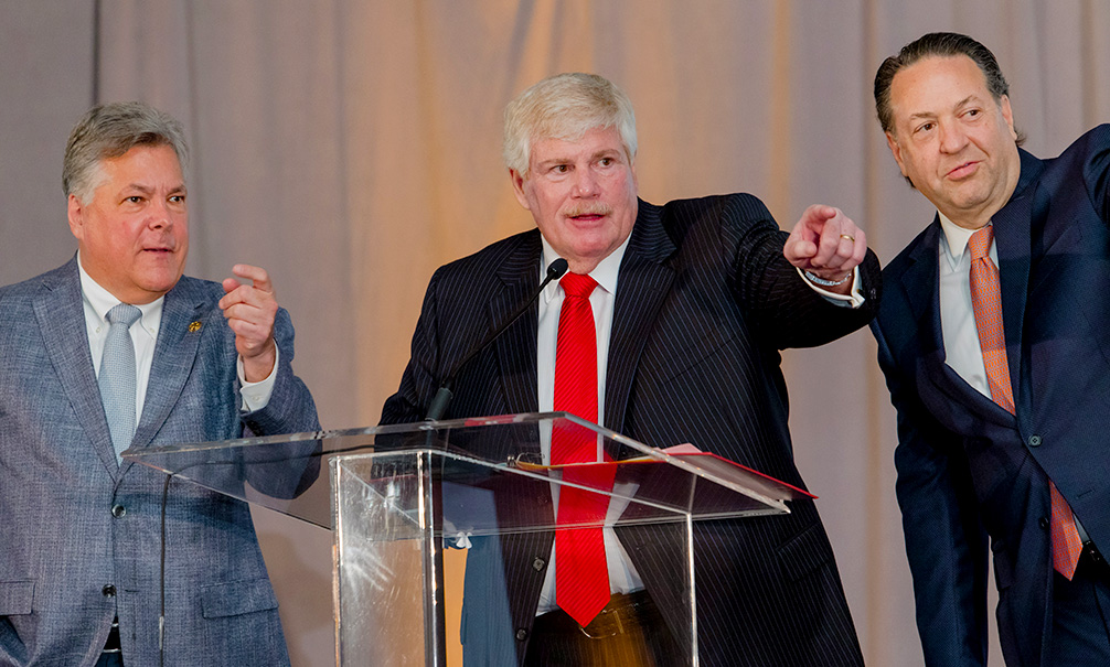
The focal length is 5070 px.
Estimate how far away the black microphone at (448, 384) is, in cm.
585.9
